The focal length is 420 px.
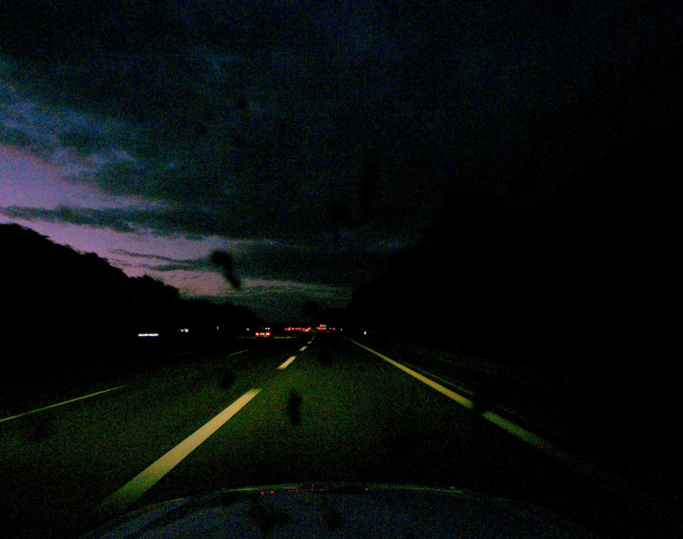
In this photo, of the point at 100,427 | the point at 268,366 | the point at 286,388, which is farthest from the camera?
the point at 268,366

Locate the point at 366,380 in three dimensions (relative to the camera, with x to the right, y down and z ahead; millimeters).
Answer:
(717, 3129, 11549)

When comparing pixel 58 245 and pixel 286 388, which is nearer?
pixel 286 388

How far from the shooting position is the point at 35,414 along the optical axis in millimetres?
7290

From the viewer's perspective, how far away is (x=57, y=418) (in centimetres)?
693

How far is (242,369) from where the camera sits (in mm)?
15310

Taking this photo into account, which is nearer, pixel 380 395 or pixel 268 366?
pixel 380 395

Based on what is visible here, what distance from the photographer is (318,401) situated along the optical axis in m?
8.42

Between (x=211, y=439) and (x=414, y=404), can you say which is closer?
(x=211, y=439)

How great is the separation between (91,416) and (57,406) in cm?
179

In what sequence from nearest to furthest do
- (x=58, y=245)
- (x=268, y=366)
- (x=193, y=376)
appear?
(x=193, y=376), (x=268, y=366), (x=58, y=245)

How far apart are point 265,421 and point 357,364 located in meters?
10.6

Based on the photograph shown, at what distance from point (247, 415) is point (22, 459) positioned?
3262 mm

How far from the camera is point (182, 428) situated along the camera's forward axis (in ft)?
20.0

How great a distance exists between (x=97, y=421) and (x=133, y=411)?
3.08 ft

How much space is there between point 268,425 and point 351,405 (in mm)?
2138

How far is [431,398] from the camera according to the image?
845 cm

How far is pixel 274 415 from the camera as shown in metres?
6.98

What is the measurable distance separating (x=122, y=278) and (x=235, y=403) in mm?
81279

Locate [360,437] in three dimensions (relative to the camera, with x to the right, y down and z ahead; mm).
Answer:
(266, 2294, 5525)

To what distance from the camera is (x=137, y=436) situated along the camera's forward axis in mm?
5689

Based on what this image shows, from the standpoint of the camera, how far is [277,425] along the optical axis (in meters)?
6.21

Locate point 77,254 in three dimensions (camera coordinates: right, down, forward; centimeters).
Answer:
(-4195, -218, 6552)
